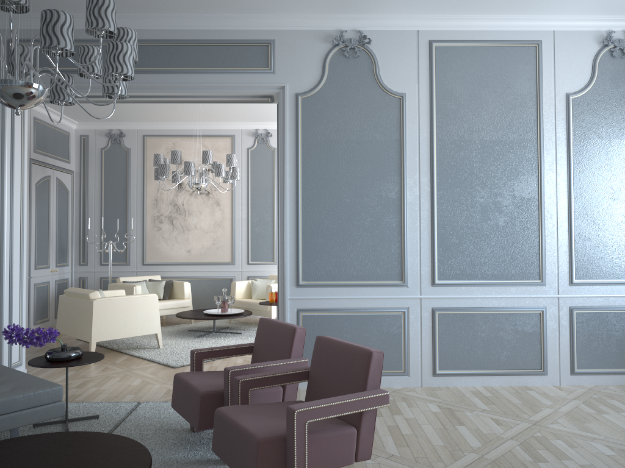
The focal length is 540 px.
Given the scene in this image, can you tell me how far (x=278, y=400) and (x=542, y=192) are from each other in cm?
253

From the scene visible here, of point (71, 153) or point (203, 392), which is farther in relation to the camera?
point (71, 153)

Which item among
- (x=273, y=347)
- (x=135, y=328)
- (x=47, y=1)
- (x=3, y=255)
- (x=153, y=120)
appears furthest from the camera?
(x=153, y=120)

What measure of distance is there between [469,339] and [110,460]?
2721 millimetres

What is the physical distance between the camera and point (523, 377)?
4000 mm

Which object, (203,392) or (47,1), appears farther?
(47,1)

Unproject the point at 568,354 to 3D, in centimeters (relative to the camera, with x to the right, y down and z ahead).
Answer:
(190, 97, 401)

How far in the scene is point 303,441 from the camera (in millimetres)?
2001

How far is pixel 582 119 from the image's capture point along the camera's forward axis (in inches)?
160

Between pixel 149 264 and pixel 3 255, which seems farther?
pixel 149 264

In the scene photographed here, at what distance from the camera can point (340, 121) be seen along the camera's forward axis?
13.2 feet

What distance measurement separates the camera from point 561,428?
311cm

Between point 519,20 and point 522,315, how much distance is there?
2.21 meters

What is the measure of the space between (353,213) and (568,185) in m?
1.62

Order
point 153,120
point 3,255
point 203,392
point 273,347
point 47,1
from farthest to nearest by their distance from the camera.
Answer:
point 153,120 → point 3,255 → point 47,1 → point 273,347 → point 203,392

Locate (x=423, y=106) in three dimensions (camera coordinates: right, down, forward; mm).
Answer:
(833, -881, 4045)

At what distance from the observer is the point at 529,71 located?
13.3ft

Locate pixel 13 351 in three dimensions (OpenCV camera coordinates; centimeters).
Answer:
(-226, 96, 409)

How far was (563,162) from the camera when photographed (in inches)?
159

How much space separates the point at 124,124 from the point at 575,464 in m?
6.83

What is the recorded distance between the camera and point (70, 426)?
3.13 m

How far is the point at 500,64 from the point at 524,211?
1124 millimetres

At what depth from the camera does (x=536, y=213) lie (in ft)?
13.2
